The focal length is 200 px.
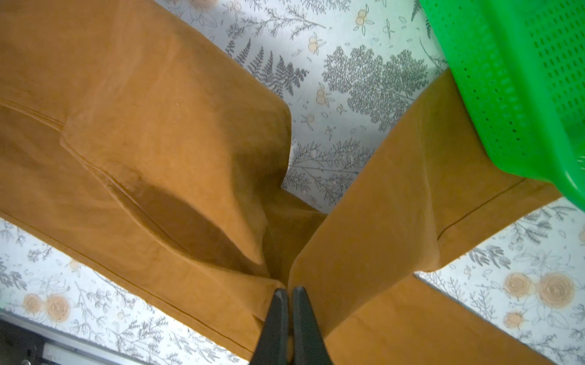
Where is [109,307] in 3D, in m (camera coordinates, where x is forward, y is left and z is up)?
(0.288, 0.253, -0.164)

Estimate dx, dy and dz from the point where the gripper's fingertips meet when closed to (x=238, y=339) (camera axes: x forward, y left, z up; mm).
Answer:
(170, 66, -139)

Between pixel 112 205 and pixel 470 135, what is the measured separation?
1.481 ft

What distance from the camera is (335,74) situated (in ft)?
0.816

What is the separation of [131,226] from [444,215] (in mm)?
393

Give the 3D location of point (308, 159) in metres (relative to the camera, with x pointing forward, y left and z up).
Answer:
(0.255, -0.024, 0.027)

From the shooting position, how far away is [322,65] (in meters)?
0.250

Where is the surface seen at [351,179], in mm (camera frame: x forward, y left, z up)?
(251, -76, 3)

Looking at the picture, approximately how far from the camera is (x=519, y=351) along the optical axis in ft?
0.782

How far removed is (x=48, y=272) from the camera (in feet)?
0.967

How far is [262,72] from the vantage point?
256 mm

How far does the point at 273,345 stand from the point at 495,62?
25.1 centimetres

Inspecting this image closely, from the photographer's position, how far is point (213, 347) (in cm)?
27.6

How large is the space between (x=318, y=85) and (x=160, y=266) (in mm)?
300

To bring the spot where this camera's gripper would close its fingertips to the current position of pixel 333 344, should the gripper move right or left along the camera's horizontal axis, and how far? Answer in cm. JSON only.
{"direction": "right", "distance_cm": 5.4}

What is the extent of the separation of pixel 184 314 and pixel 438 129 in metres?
0.380

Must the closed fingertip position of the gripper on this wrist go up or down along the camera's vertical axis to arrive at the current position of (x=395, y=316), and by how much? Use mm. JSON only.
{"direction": "down", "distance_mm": 99}

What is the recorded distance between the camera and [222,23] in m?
0.258

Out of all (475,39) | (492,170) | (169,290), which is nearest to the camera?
(475,39)

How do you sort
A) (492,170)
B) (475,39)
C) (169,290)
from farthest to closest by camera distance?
(169,290) → (492,170) → (475,39)

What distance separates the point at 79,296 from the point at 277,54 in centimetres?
41.5

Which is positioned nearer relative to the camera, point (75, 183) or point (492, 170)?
point (492, 170)

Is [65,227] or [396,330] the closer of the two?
[396,330]

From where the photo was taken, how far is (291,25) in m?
0.251

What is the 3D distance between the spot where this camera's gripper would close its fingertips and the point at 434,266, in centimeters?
22.2

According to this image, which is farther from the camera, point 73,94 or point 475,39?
point 73,94

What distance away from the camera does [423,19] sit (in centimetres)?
23.7
